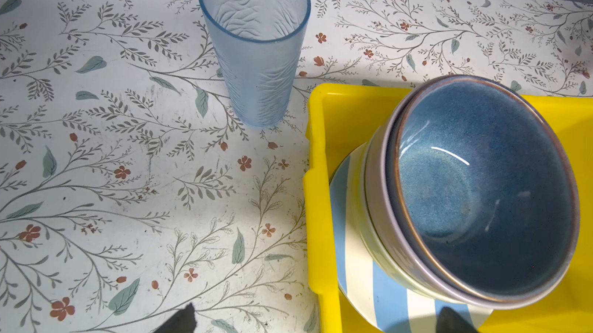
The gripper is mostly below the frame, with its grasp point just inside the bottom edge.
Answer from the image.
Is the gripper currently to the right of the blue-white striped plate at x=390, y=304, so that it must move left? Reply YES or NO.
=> NO
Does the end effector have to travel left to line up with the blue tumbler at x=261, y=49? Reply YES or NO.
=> YES
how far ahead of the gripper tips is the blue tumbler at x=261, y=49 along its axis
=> 14.2 cm
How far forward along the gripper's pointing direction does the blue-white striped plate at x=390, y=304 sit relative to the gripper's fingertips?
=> 9.7 cm
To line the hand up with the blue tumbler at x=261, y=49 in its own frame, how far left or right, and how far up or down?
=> left 3.5 cm, up 8.7 cm
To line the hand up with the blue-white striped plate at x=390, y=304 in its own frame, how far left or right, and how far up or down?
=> right 7.5 cm, down 11.3 cm
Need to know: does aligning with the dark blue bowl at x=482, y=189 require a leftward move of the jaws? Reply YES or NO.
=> NO
